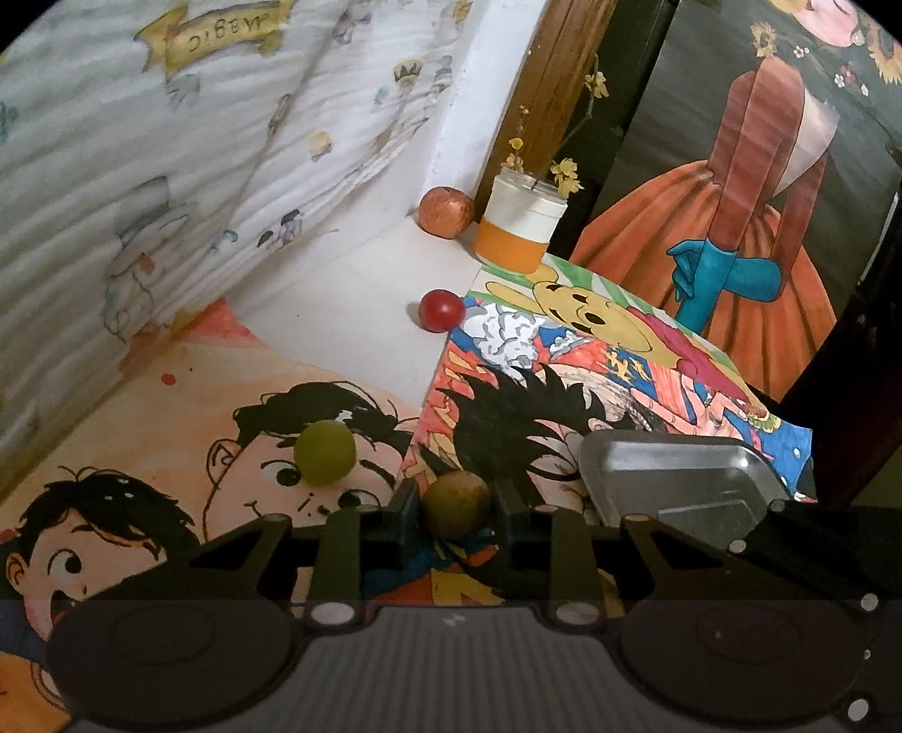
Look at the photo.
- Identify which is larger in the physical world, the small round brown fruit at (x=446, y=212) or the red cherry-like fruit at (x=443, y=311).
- the small round brown fruit
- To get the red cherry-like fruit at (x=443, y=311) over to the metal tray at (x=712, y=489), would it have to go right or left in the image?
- right
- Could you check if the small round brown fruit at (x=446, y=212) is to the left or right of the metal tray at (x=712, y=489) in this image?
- left
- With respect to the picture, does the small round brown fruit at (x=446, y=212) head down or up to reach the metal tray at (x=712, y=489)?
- down
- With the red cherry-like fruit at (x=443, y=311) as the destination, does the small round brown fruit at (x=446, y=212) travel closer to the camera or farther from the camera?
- closer
